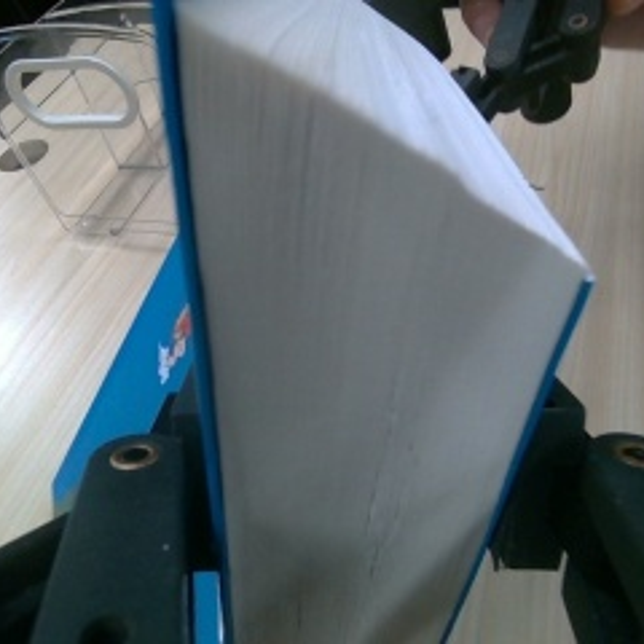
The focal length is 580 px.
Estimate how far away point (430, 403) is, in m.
0.066
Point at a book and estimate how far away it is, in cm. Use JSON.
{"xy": [390, 277], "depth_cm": 5.7}
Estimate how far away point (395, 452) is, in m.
0.069
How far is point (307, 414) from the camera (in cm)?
6.6
